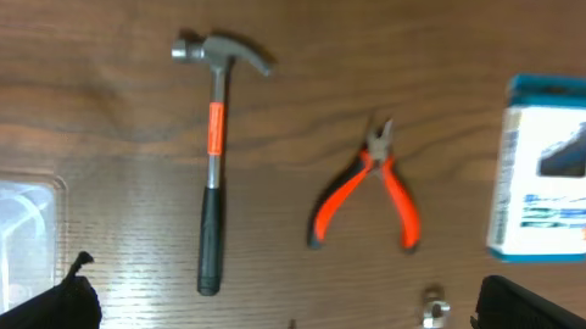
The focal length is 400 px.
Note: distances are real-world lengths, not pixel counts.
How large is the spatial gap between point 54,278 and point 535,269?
385mm

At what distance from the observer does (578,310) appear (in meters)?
0.357

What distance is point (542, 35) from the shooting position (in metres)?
0.309

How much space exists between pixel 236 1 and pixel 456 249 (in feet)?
0.839

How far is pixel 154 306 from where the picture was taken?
11.50 inches

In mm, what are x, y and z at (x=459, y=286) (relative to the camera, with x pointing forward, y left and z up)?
(333, -140, -102)

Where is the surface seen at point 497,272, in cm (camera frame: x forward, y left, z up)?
(33.7, -17.3, -9.1)

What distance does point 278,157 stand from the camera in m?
0.289

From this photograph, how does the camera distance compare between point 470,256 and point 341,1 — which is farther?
point 470,256

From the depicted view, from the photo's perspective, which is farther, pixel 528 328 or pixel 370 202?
pixel 370 202

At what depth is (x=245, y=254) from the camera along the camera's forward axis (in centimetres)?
29.7

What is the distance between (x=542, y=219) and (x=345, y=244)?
0.154 meters

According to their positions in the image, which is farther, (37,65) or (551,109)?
(551,109)

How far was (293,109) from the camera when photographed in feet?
0.936

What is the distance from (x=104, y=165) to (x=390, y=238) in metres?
0.220

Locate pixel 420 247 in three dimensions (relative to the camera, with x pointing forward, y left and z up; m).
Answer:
(0.321, -0.103, -0.067)

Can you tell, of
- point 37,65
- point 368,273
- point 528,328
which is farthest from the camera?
point 368,273

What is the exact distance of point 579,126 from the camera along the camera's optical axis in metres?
0.302

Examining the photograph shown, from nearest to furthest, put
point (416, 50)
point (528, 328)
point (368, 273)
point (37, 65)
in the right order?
point (528, 328)
point (37, 65)
point (416, 50)
point (368, 273)

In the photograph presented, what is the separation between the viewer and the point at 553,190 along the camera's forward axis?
307mm

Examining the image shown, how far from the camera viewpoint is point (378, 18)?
28.5cm

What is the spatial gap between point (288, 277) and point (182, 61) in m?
0.176

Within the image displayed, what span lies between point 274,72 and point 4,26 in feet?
0.578
